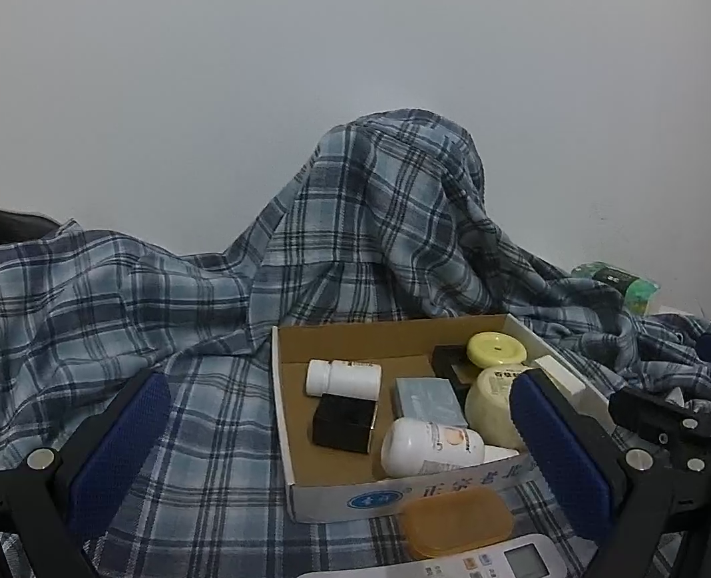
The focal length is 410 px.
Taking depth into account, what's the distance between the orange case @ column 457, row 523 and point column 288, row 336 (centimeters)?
21.6 cm
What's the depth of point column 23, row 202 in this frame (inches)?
15.4 in
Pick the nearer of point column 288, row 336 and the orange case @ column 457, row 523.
the orange case @ column 457, row 523
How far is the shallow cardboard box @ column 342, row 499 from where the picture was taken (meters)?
0.206 m
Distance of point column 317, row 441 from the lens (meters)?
0.273 m
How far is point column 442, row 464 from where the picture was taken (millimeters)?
225 mm
